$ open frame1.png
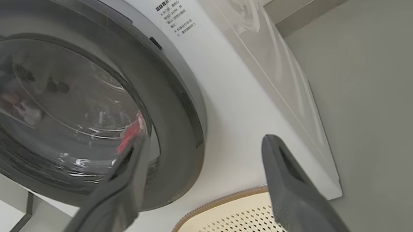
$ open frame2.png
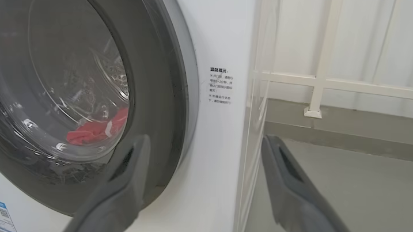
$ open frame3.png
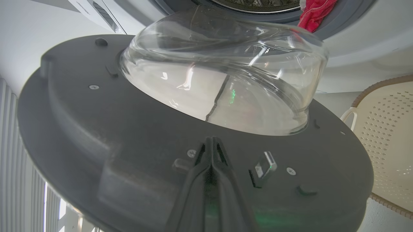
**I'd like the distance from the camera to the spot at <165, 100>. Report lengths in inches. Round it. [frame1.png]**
15

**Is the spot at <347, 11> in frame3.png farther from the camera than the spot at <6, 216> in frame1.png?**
no

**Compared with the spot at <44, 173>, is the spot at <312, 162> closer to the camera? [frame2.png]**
no

